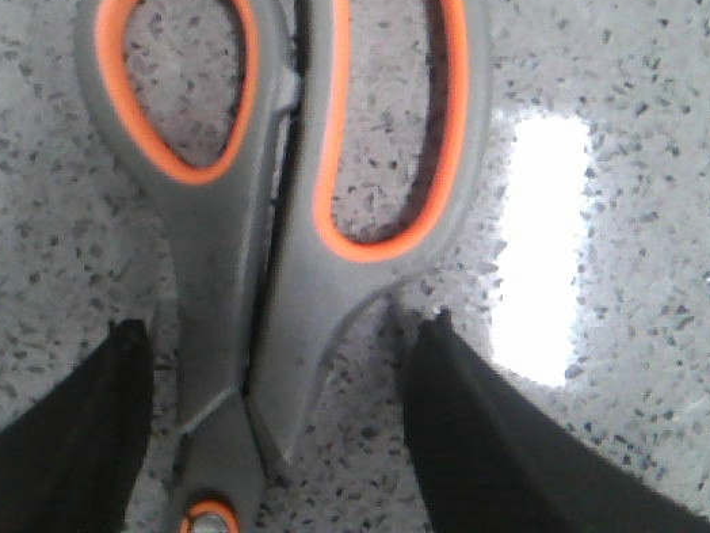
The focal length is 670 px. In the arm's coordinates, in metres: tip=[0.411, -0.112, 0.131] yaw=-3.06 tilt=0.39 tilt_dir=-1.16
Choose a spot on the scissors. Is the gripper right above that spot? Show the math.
Scissors: at (251, 370)
Spot straight below the gripper: (284, 363)
Offset right in the image: about -0.006 m
Offset up in the image: about -0.002 m
Image right, in the arm's axes = (cos(yaw), sin(yaw)) = (cos(-3.06), sin(-3.06)) = (-0.997, -0.082)
Image up, in the arm's axes = (-sin(yaw), cos(yaw)) = (0.082, -0.997)
Move = offset right * image right + offset up * image up = -0.006 * (-0.997, -0.082) + (-0.002) * (0.082, -0.997) = (0.006, 0.002) m
Goal = tip + move = (0.411, -0.112) + (0.006, 0.002) = (0.417, -0.110) m
Distance to move = sqrt(0.006^2 + 0.002^2) = 0.006 m
Lined up (within 0.02 m)? 0.006 < 0.02, so yes
